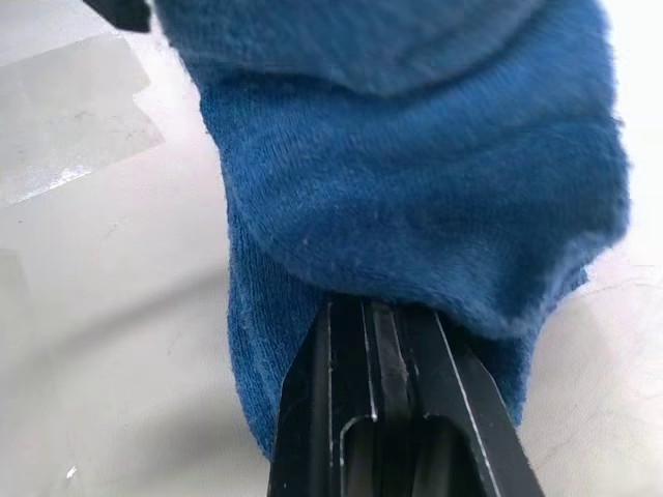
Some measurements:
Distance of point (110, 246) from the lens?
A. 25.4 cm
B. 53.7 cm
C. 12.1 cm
C
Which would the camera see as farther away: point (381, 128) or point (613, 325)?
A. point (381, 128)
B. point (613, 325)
B
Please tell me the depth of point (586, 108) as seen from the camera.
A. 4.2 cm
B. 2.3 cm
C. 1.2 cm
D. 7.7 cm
D
